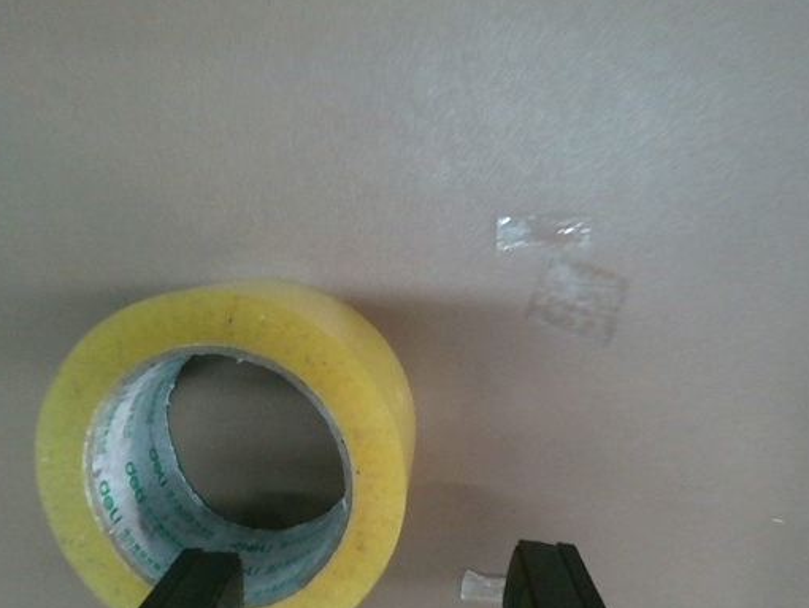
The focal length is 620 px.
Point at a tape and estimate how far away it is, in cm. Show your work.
Position in the image: (122, 505)
Opposite edges: (47, 395), (401, 515)
Span in the image = √((401 - 47)² + (515 - 395)²) = 374 px
Physical span ≈ 10.0 cm
Depth = focal length · physical span / span in the image = 620 · 10.0 / 374 = 16.6 cm
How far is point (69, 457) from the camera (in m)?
0.17
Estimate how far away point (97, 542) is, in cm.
17.2
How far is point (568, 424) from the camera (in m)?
0.21
